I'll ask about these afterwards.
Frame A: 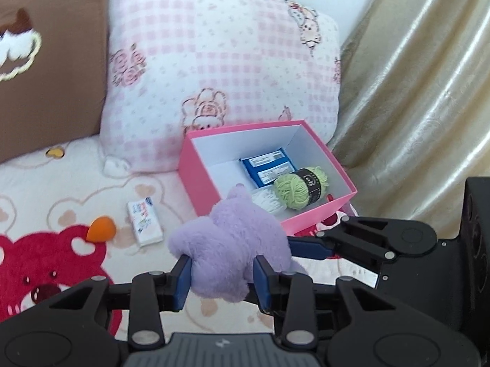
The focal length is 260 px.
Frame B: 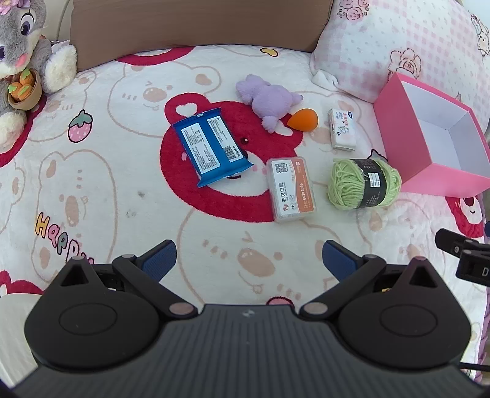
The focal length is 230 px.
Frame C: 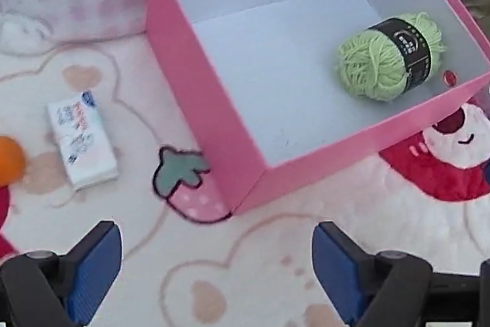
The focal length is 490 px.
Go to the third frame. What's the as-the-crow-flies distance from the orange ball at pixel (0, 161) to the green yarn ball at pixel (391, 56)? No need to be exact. Straight line: 36 centimetres.
